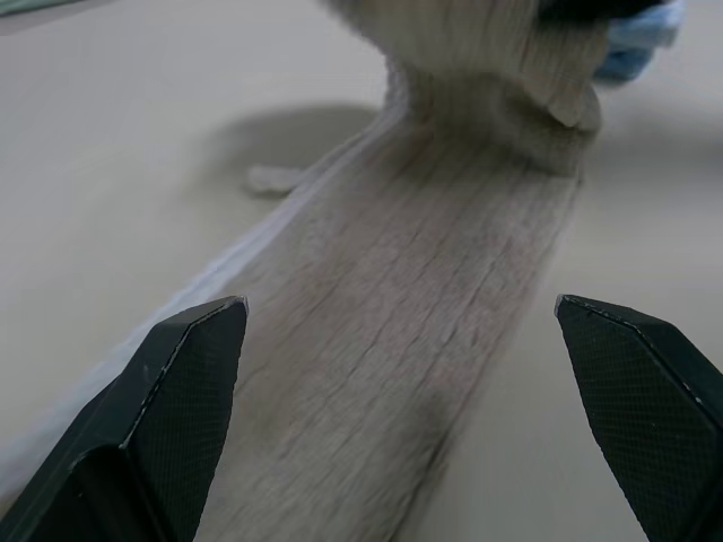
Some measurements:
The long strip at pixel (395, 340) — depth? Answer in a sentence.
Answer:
I'd say 0.144 meters.
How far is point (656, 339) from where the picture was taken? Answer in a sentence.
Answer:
The depth is 0.072 meters.
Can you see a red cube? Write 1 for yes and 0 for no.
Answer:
0
